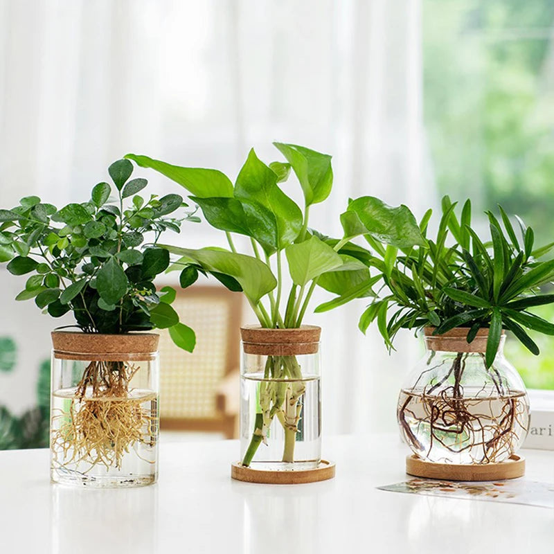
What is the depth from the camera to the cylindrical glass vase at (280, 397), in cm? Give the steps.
Opposite edges: (281, 328), (280, 468)
True size across the view ~ 11.0 cm
Size in the image = sqrt((281 - 280)**2 + (468 - 328)**2) = 140 px
Focal length ~ 1920 px
Depth = focal length * true size / size in the image = 1920 * 11.0 / 140 = 150.9 cm
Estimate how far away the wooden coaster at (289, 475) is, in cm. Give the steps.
Opposite edges: (231, 474), (335, 471)
True size across the view ~ 8.2 cm
Size in the image = sqrt((335 - 231)**2 + (474 - 471)**2) = 104 px
Depth = focal length * true size / size in the image = 1920 * 8.2 / 104 = 151.4 cm
